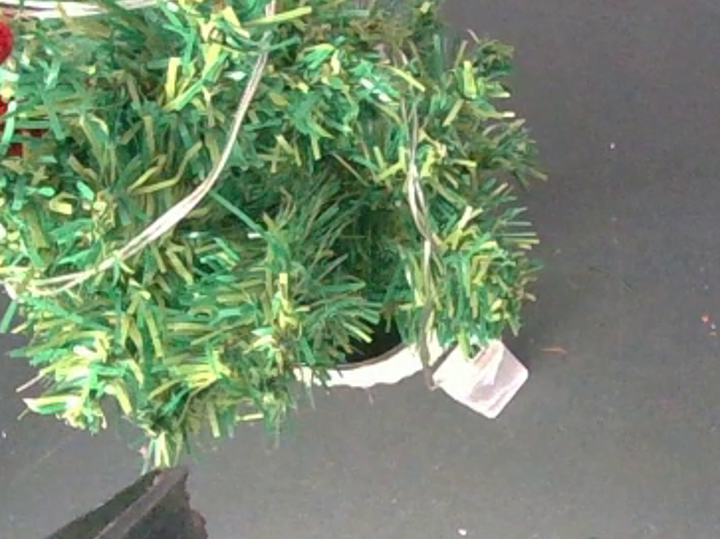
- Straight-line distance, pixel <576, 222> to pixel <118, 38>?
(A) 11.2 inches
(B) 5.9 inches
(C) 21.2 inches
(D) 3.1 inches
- (A)
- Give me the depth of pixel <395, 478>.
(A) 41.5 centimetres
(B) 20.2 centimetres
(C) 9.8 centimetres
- (A)
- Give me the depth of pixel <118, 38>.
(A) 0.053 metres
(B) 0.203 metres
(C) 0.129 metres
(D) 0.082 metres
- (B)
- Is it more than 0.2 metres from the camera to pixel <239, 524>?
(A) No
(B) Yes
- (B)
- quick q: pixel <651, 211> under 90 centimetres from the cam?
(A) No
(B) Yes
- (B)
